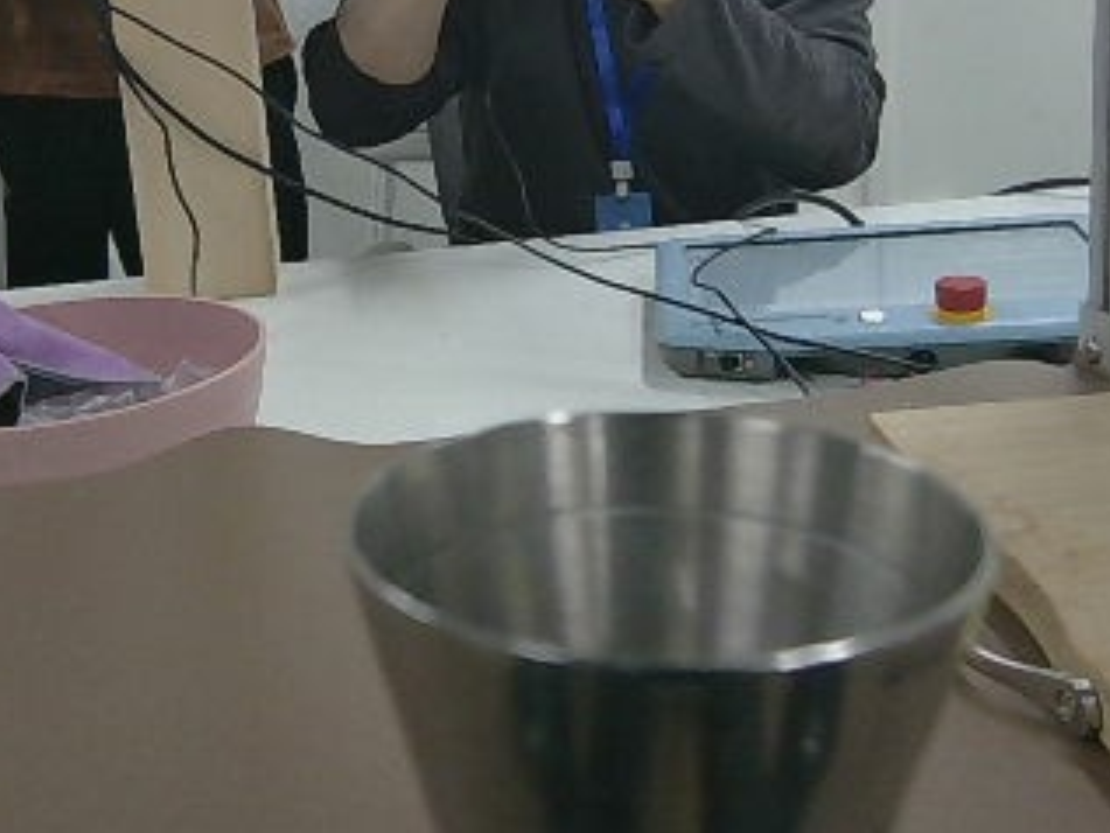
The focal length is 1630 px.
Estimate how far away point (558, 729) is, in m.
0.13
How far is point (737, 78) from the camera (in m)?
1.29
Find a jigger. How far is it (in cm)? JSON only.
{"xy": [576, 586], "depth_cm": 17.1}
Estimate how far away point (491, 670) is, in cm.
12.9
